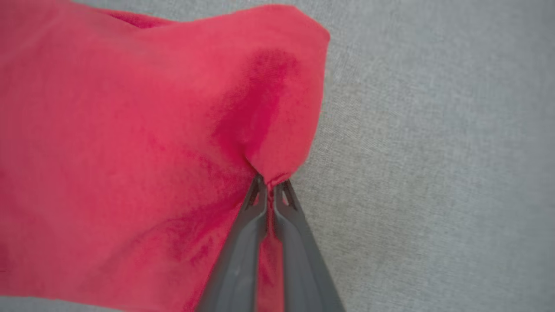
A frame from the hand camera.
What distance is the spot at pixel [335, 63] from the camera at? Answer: Around 0.132 m
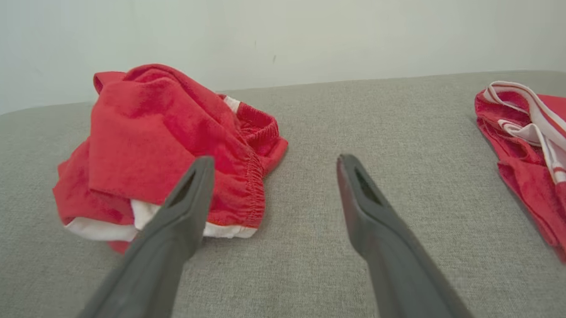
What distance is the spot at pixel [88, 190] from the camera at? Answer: Around 0.191 m
